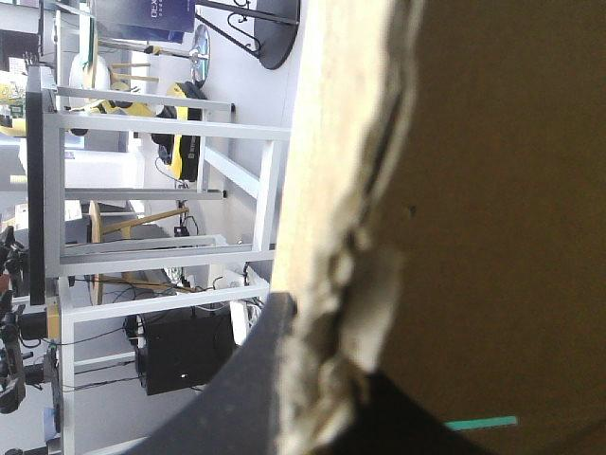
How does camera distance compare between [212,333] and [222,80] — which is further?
[222,80]

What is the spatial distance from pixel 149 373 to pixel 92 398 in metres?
0.445

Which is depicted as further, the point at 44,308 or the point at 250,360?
the point at 44,308

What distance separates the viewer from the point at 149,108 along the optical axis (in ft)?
10.707

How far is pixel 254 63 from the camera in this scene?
8.998ft

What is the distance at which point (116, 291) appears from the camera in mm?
3117

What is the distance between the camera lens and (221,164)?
284.1 cm

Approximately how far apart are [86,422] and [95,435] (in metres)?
0.085

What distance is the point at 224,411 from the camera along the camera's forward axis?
68mm

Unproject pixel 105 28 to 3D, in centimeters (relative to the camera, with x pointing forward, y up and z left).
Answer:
(204.8, 75.9, 83.9)

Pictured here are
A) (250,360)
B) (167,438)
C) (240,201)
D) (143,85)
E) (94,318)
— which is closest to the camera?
(167,438)

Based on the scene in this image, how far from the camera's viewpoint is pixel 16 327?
177.0cm

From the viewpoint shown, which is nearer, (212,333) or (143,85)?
(212,333)

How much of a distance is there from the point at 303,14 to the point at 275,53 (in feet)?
0.913

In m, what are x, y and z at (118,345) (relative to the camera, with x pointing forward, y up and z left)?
(2.375, -0.712, 0.908)

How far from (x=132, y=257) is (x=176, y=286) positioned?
118.0cm

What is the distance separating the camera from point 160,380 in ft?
7.035

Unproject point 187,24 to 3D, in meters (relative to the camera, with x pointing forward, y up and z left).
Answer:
(2.107, 0.804, 0.497)

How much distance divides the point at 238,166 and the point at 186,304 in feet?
2.898

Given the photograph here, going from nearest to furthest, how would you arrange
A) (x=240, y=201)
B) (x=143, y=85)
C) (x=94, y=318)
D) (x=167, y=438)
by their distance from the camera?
1. (x=167, y=438)
2. (x=94, y=318)
3. (x=240, y=201)
4. (x=143, y=85)

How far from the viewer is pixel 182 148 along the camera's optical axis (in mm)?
3231

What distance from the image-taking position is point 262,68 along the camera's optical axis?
264.6 centimetres
